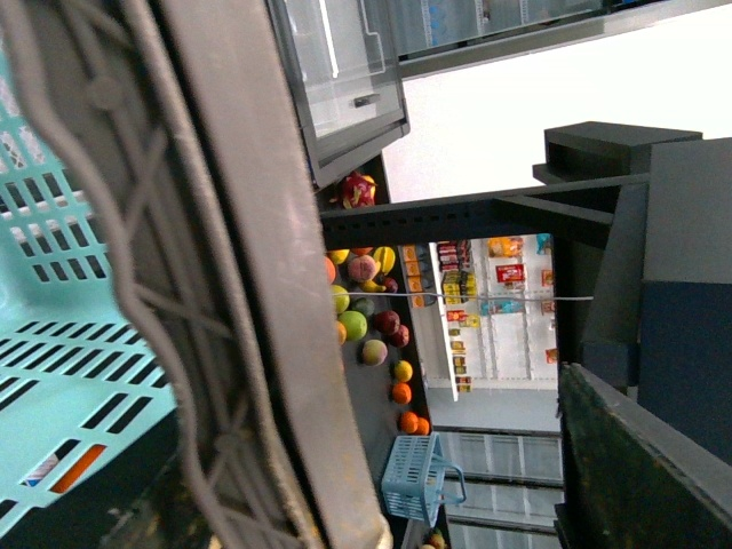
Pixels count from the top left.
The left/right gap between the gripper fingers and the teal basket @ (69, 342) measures 0.19 metres to the left.
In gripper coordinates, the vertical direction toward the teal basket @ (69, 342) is down.
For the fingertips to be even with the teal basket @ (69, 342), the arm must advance 0.14 metres.
